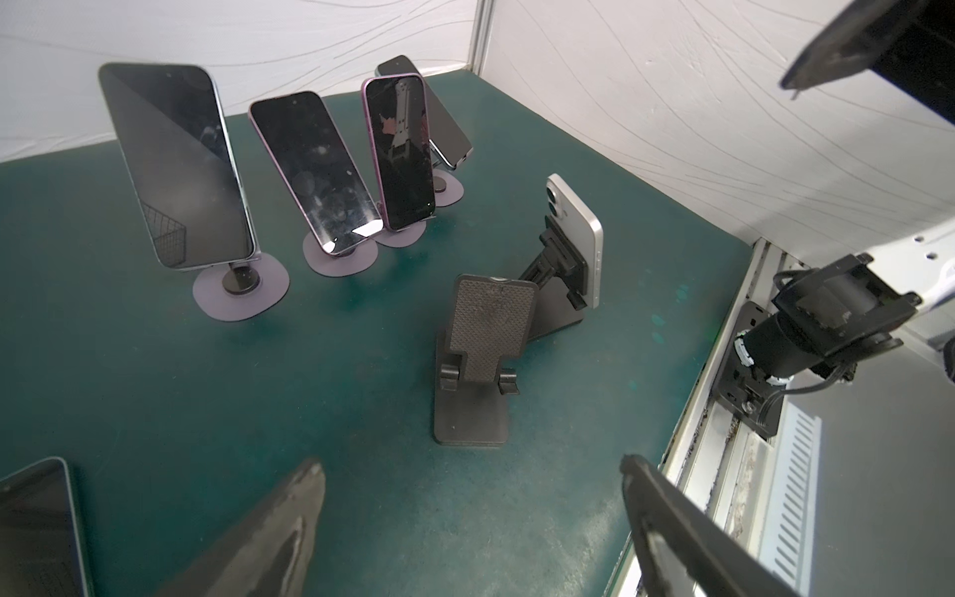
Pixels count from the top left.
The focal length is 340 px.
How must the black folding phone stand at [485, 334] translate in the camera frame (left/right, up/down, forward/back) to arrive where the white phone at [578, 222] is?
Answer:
right 7.5 cm, up 8.5 cm and back 0.7 cm
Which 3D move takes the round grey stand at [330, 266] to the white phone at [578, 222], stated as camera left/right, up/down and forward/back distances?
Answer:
right 24.9 cm, up 2.6 cm and back 11.7 cm
